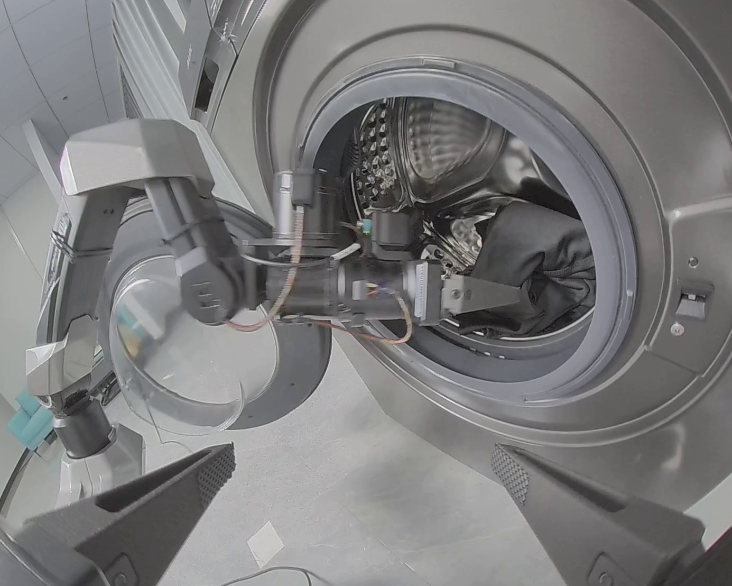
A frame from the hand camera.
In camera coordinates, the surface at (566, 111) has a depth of nine centimetres.
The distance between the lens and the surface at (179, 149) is twenty centimetres.
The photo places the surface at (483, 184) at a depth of forty-two centimetres.
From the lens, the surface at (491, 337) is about thirty-three centimetres away.
